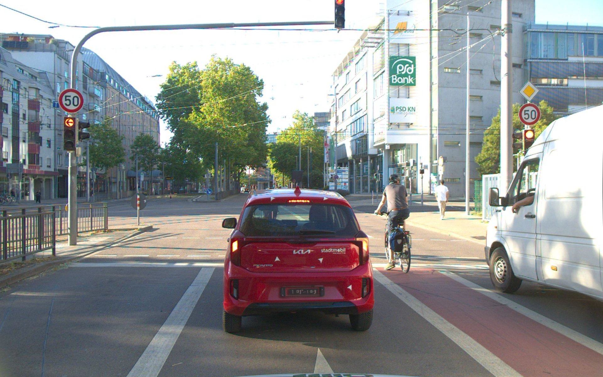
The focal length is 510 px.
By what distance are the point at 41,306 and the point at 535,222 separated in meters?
6.66

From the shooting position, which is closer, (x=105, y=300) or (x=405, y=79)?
(x=105, y=300)

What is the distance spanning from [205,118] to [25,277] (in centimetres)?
5742

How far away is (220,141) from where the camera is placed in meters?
63.6

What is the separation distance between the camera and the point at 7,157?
61140 mm

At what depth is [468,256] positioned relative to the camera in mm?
11928

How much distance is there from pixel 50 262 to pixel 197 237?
5.82m

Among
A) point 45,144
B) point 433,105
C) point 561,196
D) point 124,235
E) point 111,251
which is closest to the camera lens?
point 561,196

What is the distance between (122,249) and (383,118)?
5681 cm

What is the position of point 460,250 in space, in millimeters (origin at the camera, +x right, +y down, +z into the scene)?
(3935, 1584, 12912)

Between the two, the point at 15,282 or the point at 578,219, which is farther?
the point at 15,282

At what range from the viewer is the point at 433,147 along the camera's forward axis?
64.5 m

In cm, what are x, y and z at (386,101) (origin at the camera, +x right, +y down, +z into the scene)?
(1051, -1056, 6682)

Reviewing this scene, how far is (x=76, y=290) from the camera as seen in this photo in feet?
24.6

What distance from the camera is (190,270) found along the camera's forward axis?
9.35 m

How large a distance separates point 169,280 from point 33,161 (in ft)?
224

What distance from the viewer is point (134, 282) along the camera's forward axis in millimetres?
8112

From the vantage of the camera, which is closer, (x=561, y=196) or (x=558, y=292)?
(x=561, y=196)

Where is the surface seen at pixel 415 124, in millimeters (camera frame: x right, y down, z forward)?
(14461, -7704, 67214)

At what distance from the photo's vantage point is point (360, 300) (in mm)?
5136

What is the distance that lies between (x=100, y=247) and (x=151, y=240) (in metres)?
1.98

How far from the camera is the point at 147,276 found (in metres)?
8.60

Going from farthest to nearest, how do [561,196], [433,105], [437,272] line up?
1. [433,105]
2. [437,272]
3. [561,196]
